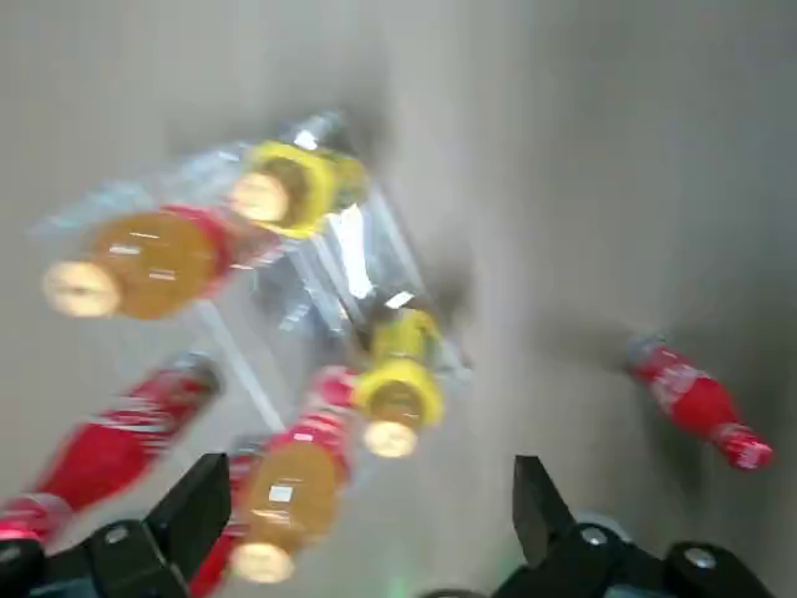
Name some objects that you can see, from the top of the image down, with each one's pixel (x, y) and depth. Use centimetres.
- yellow bottle: [288, 189]; 32.2 cm
- brown bottle: [150, 264]; 28.4 cm
- clear plastic bag: [295, 308]; 53.5 cm
- yellow bottle: [399, 395]; 35.6 cm
- red bottle: [690, 396]; 38.4 cm
- red bottle: [108, 452]; 31.3 cm
- brown bottle: [289, 502]; 31.0 cm

